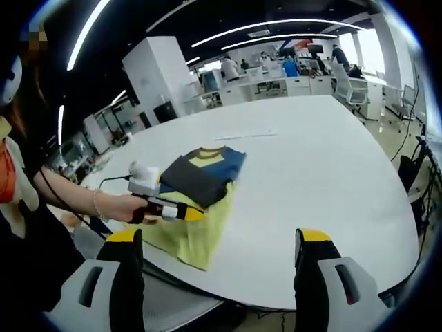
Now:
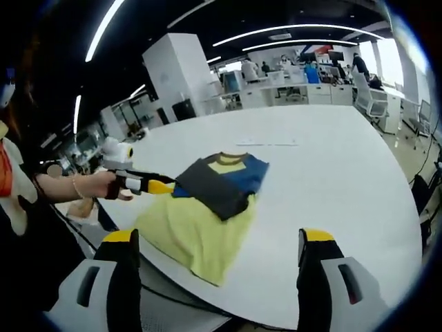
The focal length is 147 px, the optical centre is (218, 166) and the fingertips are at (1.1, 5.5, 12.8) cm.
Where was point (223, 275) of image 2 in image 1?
[208, 260]
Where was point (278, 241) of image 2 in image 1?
[258, 224]
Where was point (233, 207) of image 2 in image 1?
[213, 195]
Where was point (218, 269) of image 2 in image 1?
[203, 254]
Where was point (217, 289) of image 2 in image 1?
[204, 273]
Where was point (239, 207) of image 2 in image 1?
[218, 195]
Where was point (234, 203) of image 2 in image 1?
[214, 191]
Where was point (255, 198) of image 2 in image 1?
[234, 186]
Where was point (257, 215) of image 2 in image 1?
[236, 201]
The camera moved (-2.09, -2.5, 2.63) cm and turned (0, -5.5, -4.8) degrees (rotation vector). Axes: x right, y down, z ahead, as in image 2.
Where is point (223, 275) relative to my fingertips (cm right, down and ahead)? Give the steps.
Same point in image 1: (208, 260)
Lens distortion: too large to triangulate
Estimated depth ≈ 23.3 cm
Right of the camera ≈ 1.0 cm
Down from the camera ≈ 21.7 cm
From the fingertips = (right, down, depth) - fingertips = (1.0, 21.7, 23.3) - (1.1, 5.5, 12.8) = (-0.1, 16.2, 10.5) cm
If I closed now, would that point be between the fingertips? no
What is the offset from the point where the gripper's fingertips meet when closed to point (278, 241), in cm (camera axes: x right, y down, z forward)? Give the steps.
Same point in image 1: (258, 224)
Lens distortion: too large to triangulate
Estimated depth ≈ 25.9 cm
Right of the camera ≈ 12.6 cm
Down from the camera ≈ 15.6 cm
From the fingertips = (right, down, depth) - fingertips = (12.6, 15.6, 25.9) - (1.1, 5.5, 12.8) = (11.5, 10.1, 13.1) cm
If I closed now, would that point be between the fingertips? no
